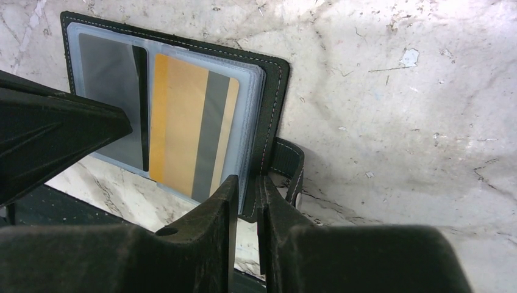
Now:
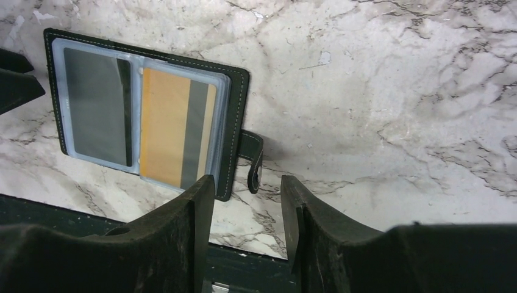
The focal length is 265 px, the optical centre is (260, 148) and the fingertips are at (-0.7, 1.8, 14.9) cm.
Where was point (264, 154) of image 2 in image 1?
[307, 177]
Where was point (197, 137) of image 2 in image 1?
[216, 141]
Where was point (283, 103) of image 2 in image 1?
[340, 115]
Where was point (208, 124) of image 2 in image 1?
[228, 126]
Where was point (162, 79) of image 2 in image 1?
[179, 69]
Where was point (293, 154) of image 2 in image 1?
[345, 182]
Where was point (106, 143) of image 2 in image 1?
[122, 141]
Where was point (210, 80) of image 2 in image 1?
[237, 73]
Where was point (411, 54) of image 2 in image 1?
out of view
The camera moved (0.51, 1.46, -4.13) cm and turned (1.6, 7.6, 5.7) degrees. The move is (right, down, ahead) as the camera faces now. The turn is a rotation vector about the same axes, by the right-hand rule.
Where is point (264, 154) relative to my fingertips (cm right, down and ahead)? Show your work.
Match in image 1: (307, 177)
Lens distortion: small
Corrected for the turn = (307, 177) rotated by (-1.6, -7.6, -5.7) degrees = (274, 181)
Disparity in y = 181 - 154 = 27 px
Pixels from centre = 181 - 148 = 33 px
Depth = (focal length * move down - pixels from centre * move ahead) / disparity = (265 * 1.46 - 33 * (-4.13)) / 27 = (386.9 - (-136.29)) / 27 = 523.19 / 27 = 19.4 cm
Right of the camera = (x - centre x) * depth / focal length = (264 - 260) * 19.4 / 265 = 0.3 cm
Down from the camera = (y - centre y) * depth / focal length = (154 - 148) * 19.4 / 265 = 0.4 cm
From the fingertips = (right, down, depth) - fingertips = (0.3, 0.4, 19.4) - (-0.7, 1.8, 14.9) = (1.0, -1.4, 4.5) cm
Between the fingers? no
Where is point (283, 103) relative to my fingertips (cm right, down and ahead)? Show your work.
Match in image 1: (340, 115)
Lens distortion: small
Corrected for the turn = (340, 115) rotated by (-1.6, -7.6, -5.7) degrees = (300, 118)
Disparity in x = 300 - 283 = 17 px
Pixels from centre = 300 - 260 = 40 px
Depth = (focal length * move right - pixels from centre * move ahead) / disparity = (265 * 0.51 - 40 * (-4.13)) / 17 = (135.15 - (-165.2)) / 17 = 300.35 / 17 = 17.7 cm
Right of the camera = (x - centre x) * depth / focal length = (283 - 260) * 17.7 / 265 = 1.5 cm
Down from the camera = (y - centre y) * depth / focal length = (103 - 148) * 17.7 / 265 = -3.0 cm
From the fingertips = (right, down, depth) - fingertips = (1.5, -3.0, 17.7) - (-0.7, 1.8, 14.9) = (2.2, -4.8, 2.8) cm
Between the fingers? no
